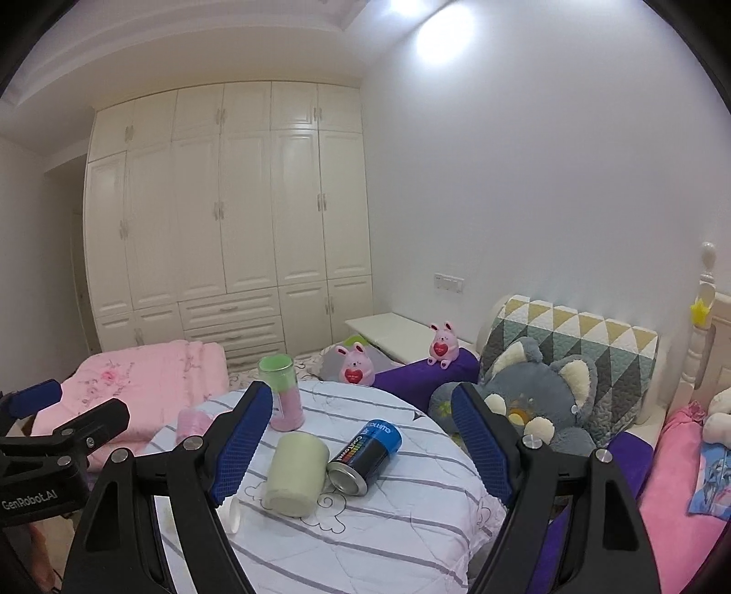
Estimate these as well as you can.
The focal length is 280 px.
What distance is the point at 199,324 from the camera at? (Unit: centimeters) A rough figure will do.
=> 186 centimeters
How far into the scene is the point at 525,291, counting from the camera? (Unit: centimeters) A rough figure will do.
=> 106 centimeters
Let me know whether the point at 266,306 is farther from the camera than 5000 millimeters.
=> no
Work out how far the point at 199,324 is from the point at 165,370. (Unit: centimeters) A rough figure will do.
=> 86 centimeters
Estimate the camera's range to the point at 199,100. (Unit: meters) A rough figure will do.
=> 1.45 meters
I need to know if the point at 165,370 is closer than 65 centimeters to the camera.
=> no
